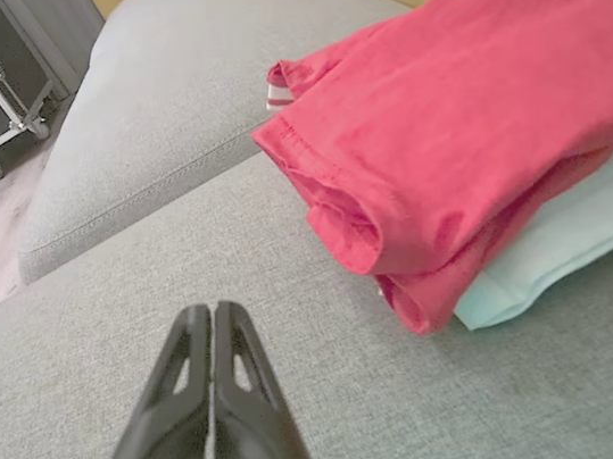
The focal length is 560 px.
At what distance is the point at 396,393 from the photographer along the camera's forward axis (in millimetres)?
190

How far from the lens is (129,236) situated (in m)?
0.398

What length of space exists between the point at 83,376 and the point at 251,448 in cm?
21.6

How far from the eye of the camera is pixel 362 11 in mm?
672

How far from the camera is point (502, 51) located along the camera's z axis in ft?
0.738

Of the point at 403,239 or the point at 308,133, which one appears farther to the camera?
the point at 308,133

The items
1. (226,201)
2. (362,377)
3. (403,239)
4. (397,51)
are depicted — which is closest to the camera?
(403,239)

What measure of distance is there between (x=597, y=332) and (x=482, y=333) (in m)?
0.032

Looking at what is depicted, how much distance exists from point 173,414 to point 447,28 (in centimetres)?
22.2

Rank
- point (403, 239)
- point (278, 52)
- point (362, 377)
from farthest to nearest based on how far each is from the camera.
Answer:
1. point (278, 52)
2. point (362, 377)
3. point (403, 239)

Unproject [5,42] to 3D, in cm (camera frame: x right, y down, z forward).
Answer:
(-153.9, -97.3, 273.5)

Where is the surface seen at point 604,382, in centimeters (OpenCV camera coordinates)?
(8.4, 4.4, 17.1)

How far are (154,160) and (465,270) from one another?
1.575ft

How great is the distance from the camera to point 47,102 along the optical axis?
10.026 ft

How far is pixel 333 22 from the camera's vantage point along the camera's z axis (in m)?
0.672

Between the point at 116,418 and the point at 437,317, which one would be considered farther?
the point at 116,418

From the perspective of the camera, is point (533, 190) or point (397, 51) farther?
point (397, 51)

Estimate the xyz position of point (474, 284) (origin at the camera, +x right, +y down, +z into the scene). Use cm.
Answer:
(5.5, 1.9, 19.8)

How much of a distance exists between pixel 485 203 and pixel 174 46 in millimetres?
856

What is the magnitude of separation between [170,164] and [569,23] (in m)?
0.438

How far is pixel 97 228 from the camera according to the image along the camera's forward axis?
0.583 meters

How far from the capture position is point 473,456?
16.6cm

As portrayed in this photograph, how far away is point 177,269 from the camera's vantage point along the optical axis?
30.9cm
